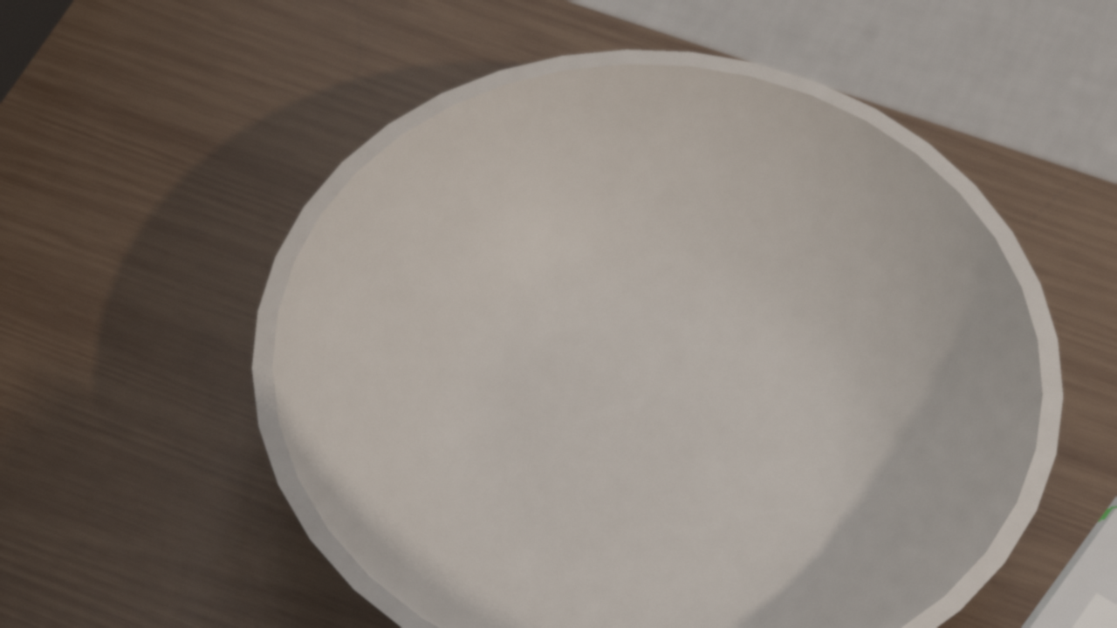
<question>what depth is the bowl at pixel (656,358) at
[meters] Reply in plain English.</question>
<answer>The image puts the bowl at pixel (656,358) at a depth of 0.481m.</answer>
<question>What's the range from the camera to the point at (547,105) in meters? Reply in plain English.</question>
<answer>Measured from the camera, the point at (547,105) is 0.482m away.</answer>
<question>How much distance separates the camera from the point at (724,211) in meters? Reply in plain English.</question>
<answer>The camera depth at the point at (724,211) is 0.489m.</answer>
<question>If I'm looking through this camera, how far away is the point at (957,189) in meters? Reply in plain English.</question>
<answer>The point at (957,189) has a depth from the camera of 0.468m.</answer>
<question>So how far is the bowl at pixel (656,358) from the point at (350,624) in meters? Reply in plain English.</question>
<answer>The straight-line distance between the bowl at pixel (656,358) and the point at (350,624) is 0.067m.</answer>
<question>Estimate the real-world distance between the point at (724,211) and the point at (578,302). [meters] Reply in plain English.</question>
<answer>The direct distance between the point at (724,211) and the point at (578,302) works out to 0.028m.</answer>
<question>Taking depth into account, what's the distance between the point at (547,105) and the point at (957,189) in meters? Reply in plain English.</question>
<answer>The vector from the point at (547,105) to the point at (957,189) has a length of 0.067m.</answer>
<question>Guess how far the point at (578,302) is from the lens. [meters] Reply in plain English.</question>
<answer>Seen from the camera, the point at (578,302) lies at a depth of 0.487m.</answer>
